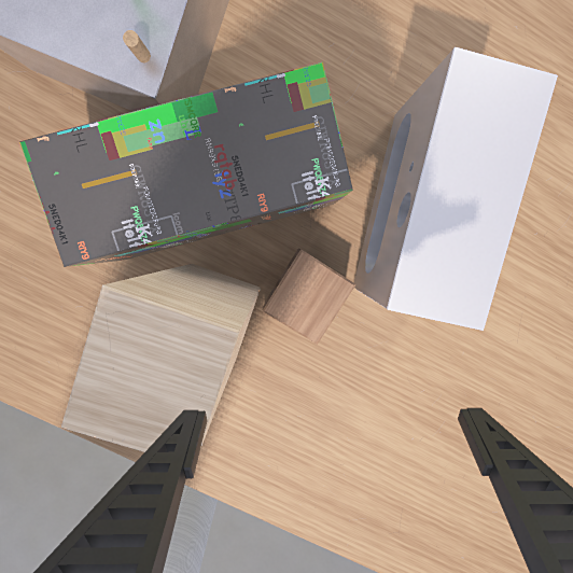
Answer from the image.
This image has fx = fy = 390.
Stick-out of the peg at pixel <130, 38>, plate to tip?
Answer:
0.017 m
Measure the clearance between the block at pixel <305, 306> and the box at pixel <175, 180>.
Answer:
0.024 m
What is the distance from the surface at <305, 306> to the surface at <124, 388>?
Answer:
0.128 m
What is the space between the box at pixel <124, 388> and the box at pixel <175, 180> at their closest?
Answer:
0.015 m
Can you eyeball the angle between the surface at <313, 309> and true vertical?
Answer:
90°
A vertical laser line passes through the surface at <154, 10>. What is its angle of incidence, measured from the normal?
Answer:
0°
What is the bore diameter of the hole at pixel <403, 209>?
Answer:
0.019 m
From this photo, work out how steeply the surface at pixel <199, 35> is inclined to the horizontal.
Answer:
90°
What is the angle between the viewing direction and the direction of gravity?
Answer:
6°
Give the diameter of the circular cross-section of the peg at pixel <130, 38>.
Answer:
0.007 m
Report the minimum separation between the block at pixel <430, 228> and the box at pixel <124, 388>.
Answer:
0.069 m
